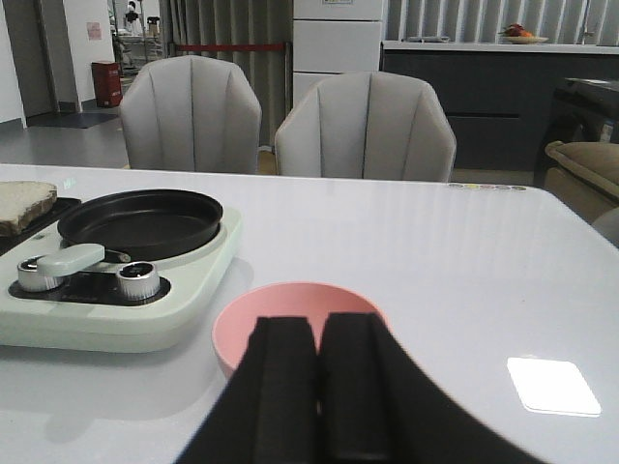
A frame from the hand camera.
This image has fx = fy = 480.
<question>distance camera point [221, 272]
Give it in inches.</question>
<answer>Approx. 18.5 in.</answer>
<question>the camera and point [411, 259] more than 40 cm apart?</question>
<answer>Yes.</answer>
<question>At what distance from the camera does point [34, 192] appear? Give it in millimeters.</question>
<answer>Approx. 572 mm.</answer>
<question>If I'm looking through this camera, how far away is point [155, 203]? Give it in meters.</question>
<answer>Approx. 0.572 m.</answer>
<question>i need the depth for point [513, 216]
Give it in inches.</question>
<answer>Approx. 29.2 in.</answer>
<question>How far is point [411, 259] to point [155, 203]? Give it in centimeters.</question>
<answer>Approx. 32.1 cm.</answer>
